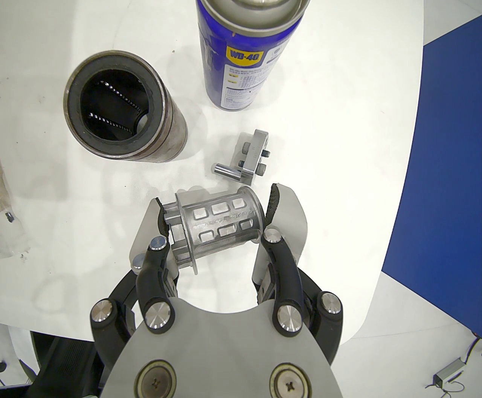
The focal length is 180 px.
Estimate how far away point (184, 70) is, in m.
0.145
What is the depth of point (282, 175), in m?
0.164
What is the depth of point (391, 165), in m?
0.170
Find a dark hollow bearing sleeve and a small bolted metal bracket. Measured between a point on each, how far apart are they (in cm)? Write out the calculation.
Dark hollow bearing sleeve: pixel (124, 109), depth ≈ 11.5 cm
Small bolted metal bracket: pixel (248, 159), depth ≈ 13.5 cm
Difference in the image plane ≈ 8.7 cm
Depth difference = 13.5 - 11.5 = 2.0 cm
Straight-line distance = √(difference in the image plane² + depth difference²) = √(8.7² + 2.0²) = 8.9 cm
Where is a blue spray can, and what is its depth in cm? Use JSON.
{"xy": [245, 53], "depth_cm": 7.5}
